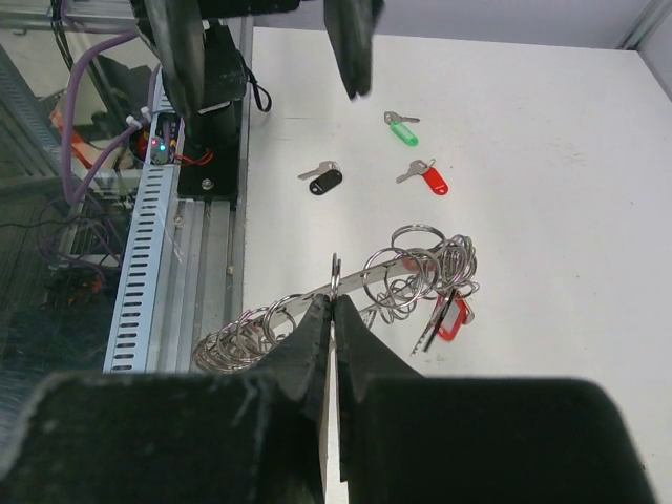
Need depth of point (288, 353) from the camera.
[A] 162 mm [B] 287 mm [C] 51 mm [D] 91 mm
[D] 91 mm
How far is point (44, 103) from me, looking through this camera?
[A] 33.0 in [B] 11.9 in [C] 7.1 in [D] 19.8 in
[A] 33.0 in
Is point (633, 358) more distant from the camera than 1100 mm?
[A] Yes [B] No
[B] No
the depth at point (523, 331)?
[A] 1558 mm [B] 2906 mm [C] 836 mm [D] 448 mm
[D] 448 mm
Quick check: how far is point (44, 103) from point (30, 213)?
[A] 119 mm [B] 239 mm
[B] 239 mm
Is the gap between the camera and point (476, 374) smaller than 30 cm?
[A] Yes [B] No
[B] No
